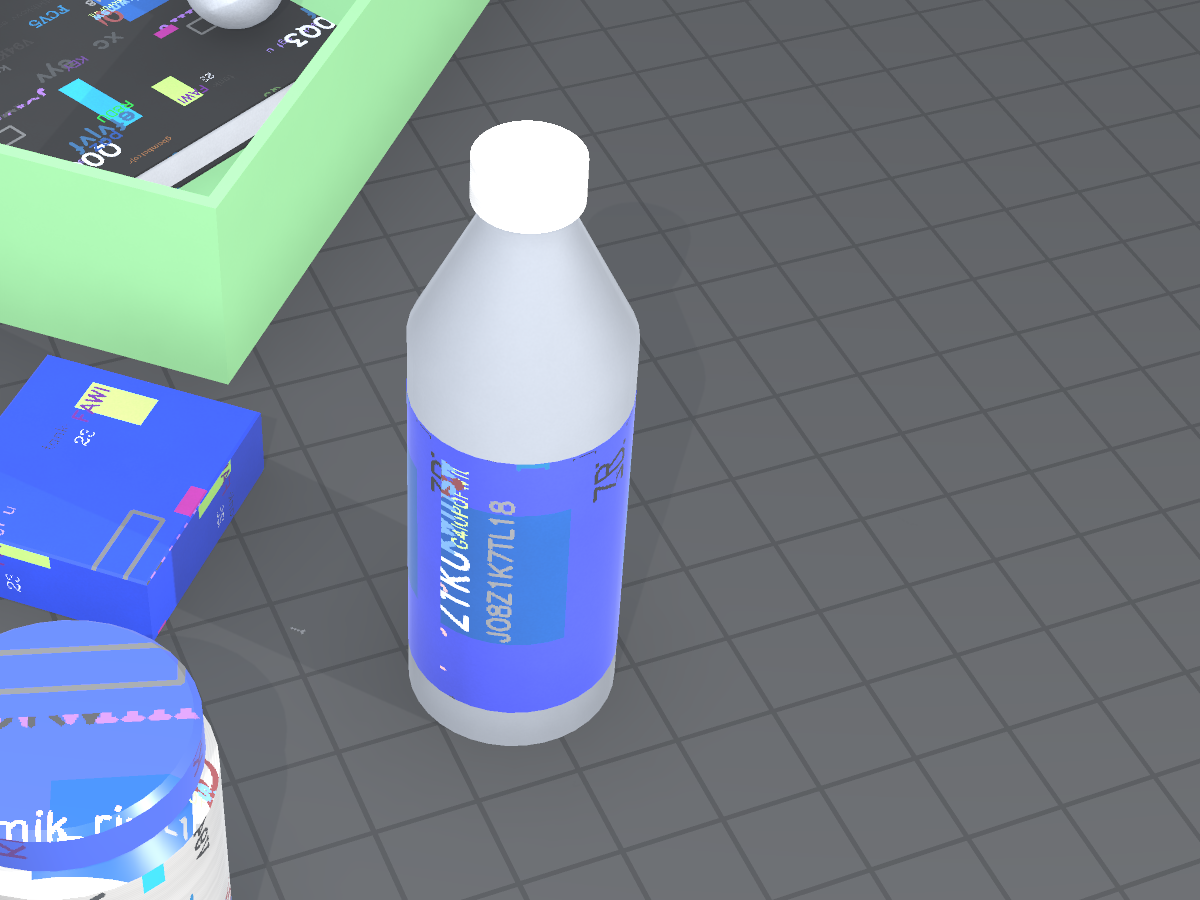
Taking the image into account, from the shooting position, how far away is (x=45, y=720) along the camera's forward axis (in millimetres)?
615

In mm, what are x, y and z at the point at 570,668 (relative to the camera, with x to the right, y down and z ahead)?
(-9, 63, 735)

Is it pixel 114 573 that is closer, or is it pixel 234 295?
pixel 114 573

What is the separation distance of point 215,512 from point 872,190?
29.7 centimetres

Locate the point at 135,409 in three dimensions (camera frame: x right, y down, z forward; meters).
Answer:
(-0.148, -0.013, 0.810)

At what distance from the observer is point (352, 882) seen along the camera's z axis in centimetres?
71.3

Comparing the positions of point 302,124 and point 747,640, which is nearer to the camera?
point 747,640

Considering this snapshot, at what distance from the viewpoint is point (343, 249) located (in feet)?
3.001

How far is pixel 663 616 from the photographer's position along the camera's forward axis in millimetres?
792

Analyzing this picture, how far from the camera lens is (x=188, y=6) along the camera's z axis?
98.6cm

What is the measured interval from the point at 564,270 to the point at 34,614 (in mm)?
230

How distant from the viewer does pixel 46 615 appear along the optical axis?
78.0 centimetres

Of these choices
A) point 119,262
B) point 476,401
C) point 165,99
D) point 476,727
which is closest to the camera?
point 476,401

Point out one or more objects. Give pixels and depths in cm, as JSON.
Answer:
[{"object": "bottle", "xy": [519, 452], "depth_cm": 66.9}]

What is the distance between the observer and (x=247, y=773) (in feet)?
2.425

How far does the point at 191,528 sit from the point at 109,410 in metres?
0.056

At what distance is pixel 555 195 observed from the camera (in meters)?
0.633

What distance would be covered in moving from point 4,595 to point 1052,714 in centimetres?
32.1
